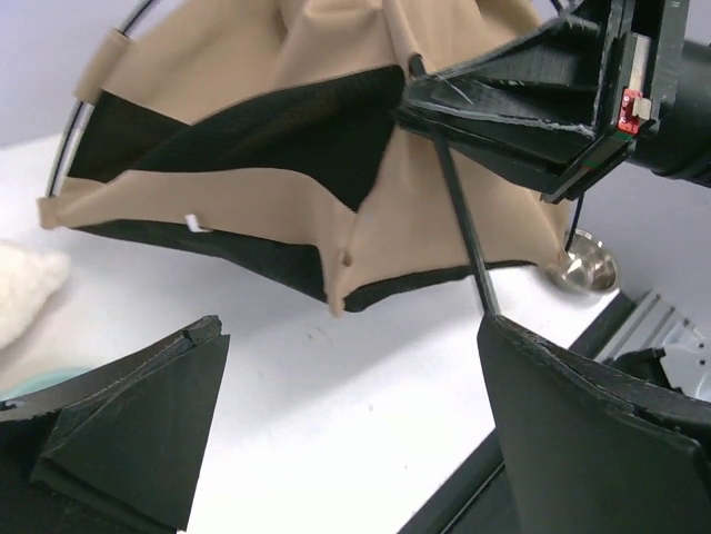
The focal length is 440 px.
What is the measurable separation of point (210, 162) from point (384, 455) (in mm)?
381

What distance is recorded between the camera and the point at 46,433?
0.06m

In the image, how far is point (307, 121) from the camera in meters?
0.25

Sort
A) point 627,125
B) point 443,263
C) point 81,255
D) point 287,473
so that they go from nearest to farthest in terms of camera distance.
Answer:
point 627,125 → point 443,263 → point 287,473 → point 81,255

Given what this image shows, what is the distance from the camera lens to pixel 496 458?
21.08 inches

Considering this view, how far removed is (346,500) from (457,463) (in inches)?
5.60

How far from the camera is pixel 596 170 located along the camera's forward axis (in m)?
0.20

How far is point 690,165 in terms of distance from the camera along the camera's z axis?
204 millimetres

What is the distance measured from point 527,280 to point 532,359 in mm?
647

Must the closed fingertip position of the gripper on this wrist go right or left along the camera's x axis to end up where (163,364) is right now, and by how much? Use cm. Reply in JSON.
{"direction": "left", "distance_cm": 4.3}

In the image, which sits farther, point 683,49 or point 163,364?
point 683,49

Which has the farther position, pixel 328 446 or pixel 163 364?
pixel 328 446

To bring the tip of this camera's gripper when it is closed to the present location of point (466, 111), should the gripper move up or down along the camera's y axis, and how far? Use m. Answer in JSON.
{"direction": "up", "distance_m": 0.090}

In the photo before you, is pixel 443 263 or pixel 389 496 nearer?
pixel 443 263

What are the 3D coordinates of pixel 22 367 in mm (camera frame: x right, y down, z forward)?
(-355, 99, 455)

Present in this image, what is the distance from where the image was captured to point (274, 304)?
0.57 m

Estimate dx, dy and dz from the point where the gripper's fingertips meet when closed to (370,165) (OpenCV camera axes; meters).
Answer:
(0.009, -0.081, 0.106)

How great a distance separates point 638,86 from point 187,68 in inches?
11.19

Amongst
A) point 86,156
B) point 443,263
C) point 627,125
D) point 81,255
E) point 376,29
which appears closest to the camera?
point 627,125

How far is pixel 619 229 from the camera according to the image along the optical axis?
76.8cm

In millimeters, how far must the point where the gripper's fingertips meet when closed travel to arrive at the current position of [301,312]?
434

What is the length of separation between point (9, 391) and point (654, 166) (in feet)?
1.88

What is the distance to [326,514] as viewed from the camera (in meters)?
0.45

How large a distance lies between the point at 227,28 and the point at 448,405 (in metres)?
0.47

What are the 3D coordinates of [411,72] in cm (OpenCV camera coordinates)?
(2.7, -10.2, 22.1)

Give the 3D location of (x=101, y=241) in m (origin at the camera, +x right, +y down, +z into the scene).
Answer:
(-0.330, -0.041, 0.555)

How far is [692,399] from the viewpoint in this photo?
0.08 m
